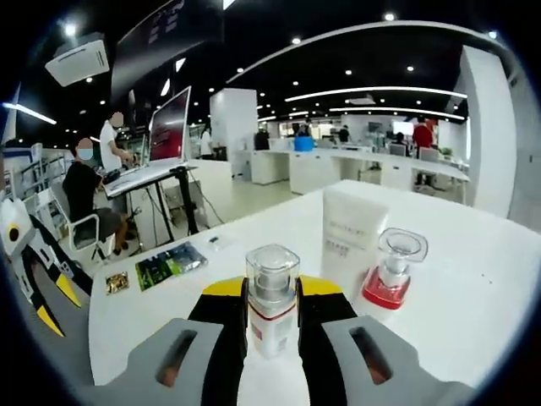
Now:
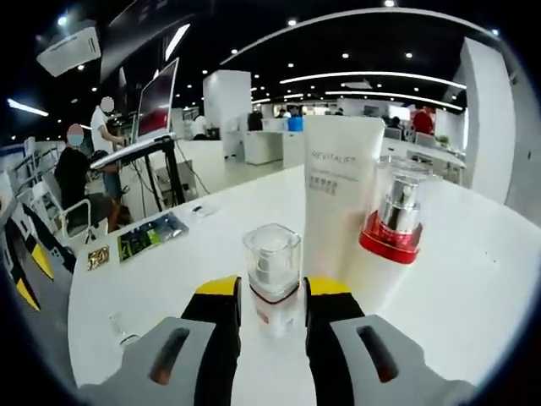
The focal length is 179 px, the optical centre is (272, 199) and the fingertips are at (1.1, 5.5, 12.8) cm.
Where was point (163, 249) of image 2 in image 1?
[184, 279]
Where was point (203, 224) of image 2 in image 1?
[221, 256]
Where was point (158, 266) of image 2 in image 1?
[181, 296]
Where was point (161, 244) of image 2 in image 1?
[182, 275]
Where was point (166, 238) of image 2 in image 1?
[186, 269]
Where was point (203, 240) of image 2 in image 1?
[221, 272]
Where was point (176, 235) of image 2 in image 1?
[195, 267]
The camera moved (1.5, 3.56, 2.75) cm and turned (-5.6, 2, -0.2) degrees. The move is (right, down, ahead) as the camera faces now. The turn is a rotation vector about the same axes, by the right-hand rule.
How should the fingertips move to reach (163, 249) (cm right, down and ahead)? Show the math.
Match in image 1: (184, 279)
Lens distortion: too large to triangulate
Depth by eye ≈ 26.4 cm
Right of the camera ≈ -19.1 cm
Down from the camera ≈ 8.7 cm
From the fingertips = (right, down, depth) − fingertips = (-19.1, 8.7, 26.4) − (1.1, 5.5, 12.8) = (-20.2, 3.2, 13.6) cm
Between the fingers? no
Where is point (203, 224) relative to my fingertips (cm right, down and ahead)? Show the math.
Match in image 1: (221, 256)
Lens distortion: too large to triangulate
Depth by eye ≈ 33.8 cm
Right of the camera ≈ -13.8 cm
Down from the camera ≈ 5.0 cm
From the fingertips = (right, down, depth) − fingertips = (-13.8, 5.0, 33.8) − (1.1, 5.5, 12.8) = (-14.9, -0.5, 21.0) cm
Between the fingers? no
